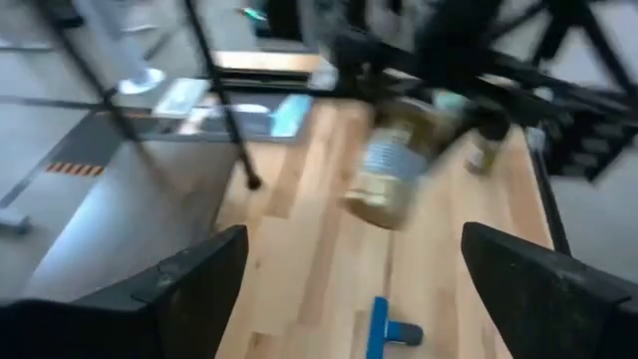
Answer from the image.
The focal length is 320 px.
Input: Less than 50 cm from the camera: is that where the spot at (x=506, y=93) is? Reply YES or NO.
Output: YES
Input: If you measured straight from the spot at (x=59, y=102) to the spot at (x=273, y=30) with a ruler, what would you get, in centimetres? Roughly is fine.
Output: 158
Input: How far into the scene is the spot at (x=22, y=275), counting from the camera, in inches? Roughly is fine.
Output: 54
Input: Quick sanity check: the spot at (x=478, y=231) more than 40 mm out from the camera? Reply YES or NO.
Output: YES
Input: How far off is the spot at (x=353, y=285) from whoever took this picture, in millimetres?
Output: 460
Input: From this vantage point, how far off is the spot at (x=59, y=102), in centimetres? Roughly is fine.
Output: 223
